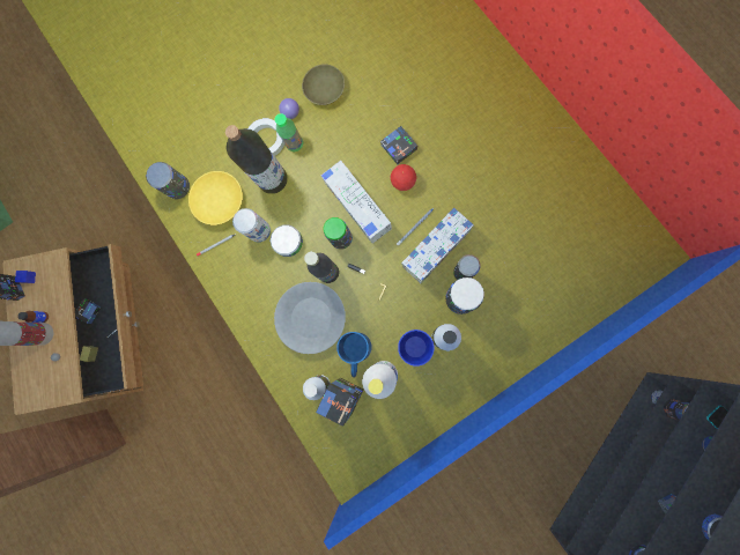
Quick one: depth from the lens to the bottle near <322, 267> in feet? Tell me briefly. The bottle near <322, 267> sits 3.7 feet from the camera.
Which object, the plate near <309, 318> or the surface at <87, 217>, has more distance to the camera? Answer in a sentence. Looking at the plate near <309, 318> and the surface at <87, 217>, the one further back is the surface at <87, 217>.
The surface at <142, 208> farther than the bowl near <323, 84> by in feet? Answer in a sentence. The camera's distance to the surface at <142, 208> is greater than its distance to the bowl near <323, 84> by 3.3 feet.
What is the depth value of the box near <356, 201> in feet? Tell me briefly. The box near <356, 201> is at a depth of 4.1 feet.
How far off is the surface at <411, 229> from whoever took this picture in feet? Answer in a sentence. Measured from the camera, the surface at <411, 229> is 4.2 feet away.
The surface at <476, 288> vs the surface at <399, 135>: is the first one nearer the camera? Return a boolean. True
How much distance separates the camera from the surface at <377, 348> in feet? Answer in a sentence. The z-distance from the camera to the surface at <377, 348> is 4.1 feet.
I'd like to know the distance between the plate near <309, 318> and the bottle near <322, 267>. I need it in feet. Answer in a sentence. The direct distance between the plate near <309, 318> and the bottle near <322, 267> works out to 0.7 feet.
